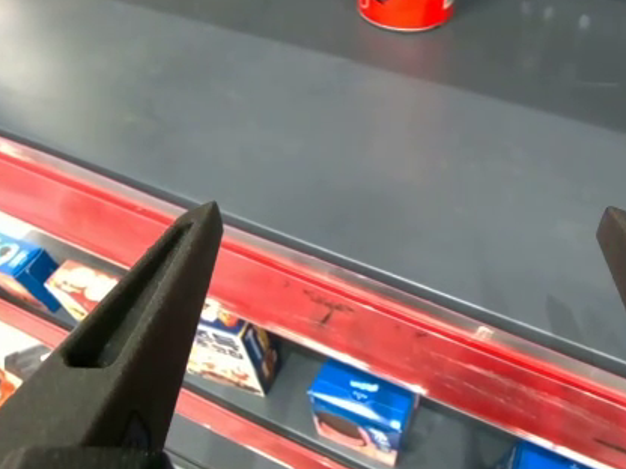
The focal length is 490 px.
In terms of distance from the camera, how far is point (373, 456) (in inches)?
19.62

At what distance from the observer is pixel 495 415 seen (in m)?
0.212

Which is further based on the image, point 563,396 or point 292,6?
point 292,6

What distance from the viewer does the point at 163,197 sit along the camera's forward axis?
247 mm

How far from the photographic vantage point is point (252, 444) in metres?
0.569

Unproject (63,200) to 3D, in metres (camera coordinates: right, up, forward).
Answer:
(-0.128, 0.018, 0.274)

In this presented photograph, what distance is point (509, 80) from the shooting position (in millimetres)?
274

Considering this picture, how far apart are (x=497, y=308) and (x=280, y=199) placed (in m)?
0.111

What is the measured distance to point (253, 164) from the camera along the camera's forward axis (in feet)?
0.829

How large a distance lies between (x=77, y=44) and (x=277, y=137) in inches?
6.27

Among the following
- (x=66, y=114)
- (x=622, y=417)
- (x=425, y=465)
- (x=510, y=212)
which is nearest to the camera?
(x=622, y=417)

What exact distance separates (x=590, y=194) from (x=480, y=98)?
0.084m

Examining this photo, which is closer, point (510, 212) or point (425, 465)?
point (510, 212)

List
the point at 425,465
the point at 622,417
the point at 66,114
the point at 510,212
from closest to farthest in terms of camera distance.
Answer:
the point at 622,417 < the point at 510,212 < the point at 66,114 < the point at 425,465

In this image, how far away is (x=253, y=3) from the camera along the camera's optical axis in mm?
342

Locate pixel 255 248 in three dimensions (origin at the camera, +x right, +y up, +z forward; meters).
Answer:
(-0.025, -0.006, 0.226)

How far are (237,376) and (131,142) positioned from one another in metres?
0.332

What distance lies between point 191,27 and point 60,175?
134 mm

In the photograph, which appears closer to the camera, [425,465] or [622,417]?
[622,417]

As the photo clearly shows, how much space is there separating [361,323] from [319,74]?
15.3 centimetres

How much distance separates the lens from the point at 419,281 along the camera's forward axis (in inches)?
8.05

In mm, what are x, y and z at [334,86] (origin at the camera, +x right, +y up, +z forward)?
(13, 85, 283)

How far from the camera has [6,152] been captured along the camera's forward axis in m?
0.272
